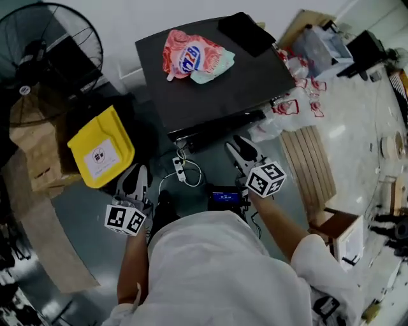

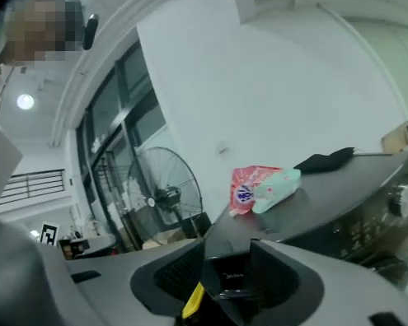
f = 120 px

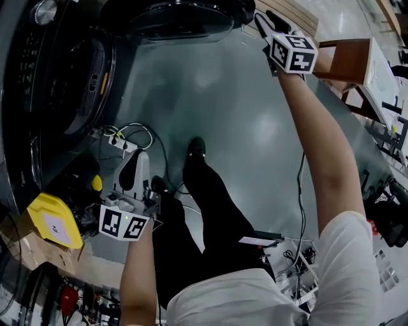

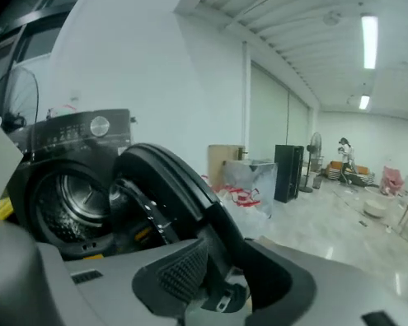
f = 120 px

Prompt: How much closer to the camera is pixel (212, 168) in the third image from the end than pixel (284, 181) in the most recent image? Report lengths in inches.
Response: 34.0

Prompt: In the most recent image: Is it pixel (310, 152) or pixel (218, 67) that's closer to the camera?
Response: pixel (218, 67)

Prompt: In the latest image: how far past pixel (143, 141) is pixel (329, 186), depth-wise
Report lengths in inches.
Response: 53.1

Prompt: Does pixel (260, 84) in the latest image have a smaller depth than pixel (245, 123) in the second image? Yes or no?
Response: no

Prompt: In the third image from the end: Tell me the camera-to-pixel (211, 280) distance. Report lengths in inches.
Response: 8.5

